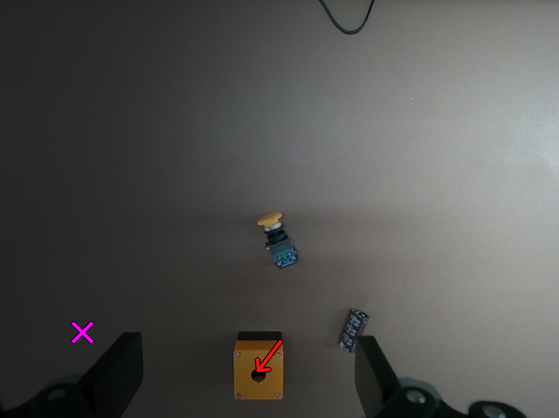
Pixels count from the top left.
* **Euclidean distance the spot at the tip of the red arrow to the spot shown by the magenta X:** 29.1 centimetres
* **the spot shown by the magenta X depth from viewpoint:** 57.6 centimetres
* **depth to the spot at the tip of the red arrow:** 53.6 centimetres
